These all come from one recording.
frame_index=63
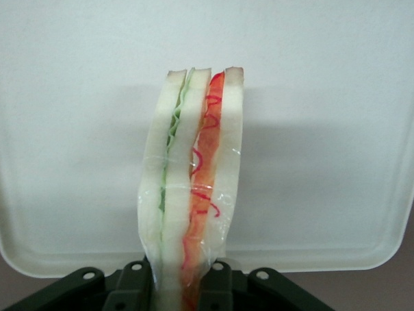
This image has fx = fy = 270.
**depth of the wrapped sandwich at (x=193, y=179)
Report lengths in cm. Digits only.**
12.3

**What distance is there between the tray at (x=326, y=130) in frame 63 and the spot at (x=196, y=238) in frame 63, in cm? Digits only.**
17.0

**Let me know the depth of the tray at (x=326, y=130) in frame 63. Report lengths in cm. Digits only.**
23.2

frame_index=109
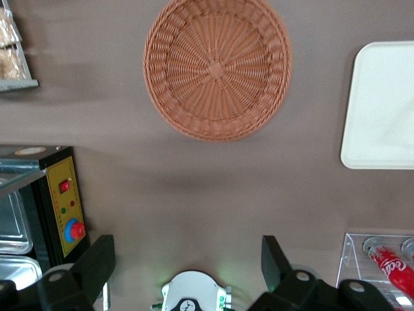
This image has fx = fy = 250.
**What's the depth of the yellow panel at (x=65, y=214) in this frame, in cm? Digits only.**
59.2

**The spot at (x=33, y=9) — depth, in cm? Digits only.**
53.5

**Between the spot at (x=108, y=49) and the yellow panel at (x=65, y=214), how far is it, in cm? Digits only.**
39.1

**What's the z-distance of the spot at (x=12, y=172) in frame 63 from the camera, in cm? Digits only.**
22.3

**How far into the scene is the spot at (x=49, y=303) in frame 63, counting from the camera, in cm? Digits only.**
9.2

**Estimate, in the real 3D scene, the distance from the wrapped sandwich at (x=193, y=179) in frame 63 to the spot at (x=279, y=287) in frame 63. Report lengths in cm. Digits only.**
5.7

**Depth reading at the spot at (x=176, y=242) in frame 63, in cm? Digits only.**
11.5

